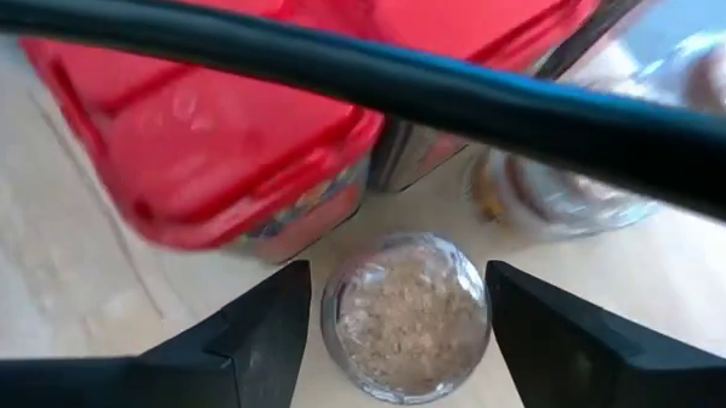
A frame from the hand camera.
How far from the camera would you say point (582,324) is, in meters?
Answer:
About 0.068 meters
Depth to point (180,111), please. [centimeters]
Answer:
About 6.0 centimeters
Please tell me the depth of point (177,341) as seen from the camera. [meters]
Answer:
About 0.063 meters
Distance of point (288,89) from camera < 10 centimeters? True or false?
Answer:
True
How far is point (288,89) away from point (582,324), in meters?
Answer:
About 0.064 meters
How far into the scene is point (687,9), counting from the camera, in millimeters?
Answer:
About 221 millimeters
